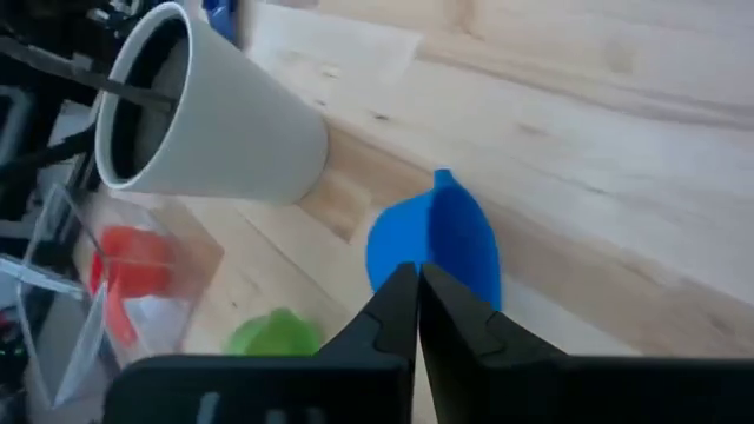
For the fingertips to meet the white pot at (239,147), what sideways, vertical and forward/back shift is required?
left: 110 mm, up: 5 mm, forward: 170 mm

